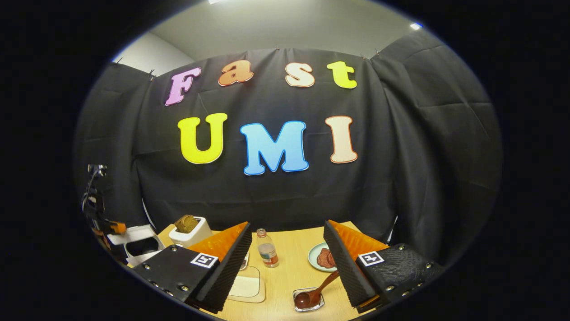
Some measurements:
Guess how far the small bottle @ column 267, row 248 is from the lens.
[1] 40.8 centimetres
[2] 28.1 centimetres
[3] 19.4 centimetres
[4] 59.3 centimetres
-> [1] 40.8 centimetres
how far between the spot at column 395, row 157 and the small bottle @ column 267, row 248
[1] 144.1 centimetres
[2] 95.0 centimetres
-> [2] 95.0 centimetres
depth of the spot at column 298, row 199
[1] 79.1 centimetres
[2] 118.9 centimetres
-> [1] 79.1 centimetres
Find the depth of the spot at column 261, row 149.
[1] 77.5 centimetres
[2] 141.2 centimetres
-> [1] 77.5 centimetres
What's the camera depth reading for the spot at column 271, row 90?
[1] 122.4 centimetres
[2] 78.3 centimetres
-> [2] 78.3 centimetres
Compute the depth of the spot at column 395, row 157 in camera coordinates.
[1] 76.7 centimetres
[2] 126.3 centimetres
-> [1] 76.7 centimetres
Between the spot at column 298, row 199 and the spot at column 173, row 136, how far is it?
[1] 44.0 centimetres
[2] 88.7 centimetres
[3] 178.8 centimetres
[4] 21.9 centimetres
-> [2] 88.7 centimetres
